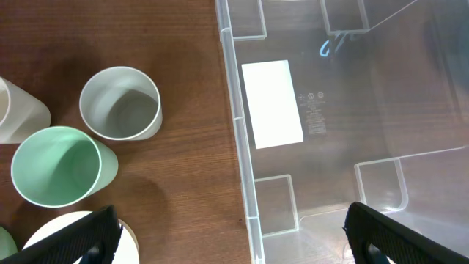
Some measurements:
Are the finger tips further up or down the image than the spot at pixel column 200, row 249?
In the image, the finger tips appear further up.

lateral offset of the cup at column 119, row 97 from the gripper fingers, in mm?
Just about 144 mm to the left.

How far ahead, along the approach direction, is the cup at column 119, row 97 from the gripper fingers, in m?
It's 0.215 m.

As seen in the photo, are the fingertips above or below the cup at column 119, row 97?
The fingertips appear below the cup at column 119, row 97 in the photo.

